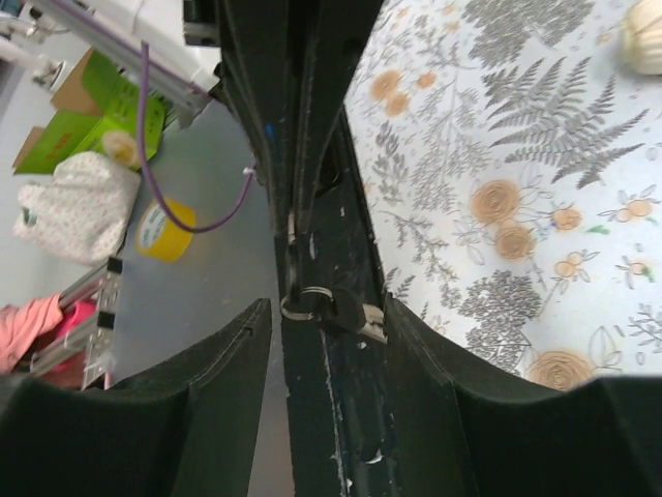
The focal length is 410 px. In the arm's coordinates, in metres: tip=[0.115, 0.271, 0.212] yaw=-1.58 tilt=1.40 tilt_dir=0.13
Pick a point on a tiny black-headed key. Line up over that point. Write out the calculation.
Tiny black-headed key: at (343, 313)
Where the gripper would land: (495, 382)
Error right in the image ≈ -0.012 m
Error up in the image ≈ 0.007 m
Image right, in the arm's axes = (cos(yaw), sin(yaw)) = (cos(-1.58), sin(-1.58)) = (-0.009, -1.000)
Image up, in the arm's axes = (-sin(yaw), cos(yaw)) = (1.000, -0.009)
Move = error right * image right + error up * image up = -0.012 * (-0.009, -1.000) + 0.007 * (1.000, -0.009) = (0.007, 0.012) m
Goal = tip + move = (0.115, 0.271) + (0.007, 0.012) = (0.122, 0.283) m
Distance to move = sqrt(0.007^2 + 0.012^2) = 0.014 m
Lined up to begin with (within 0.02 m)? 0.014 < 0.02, so yes
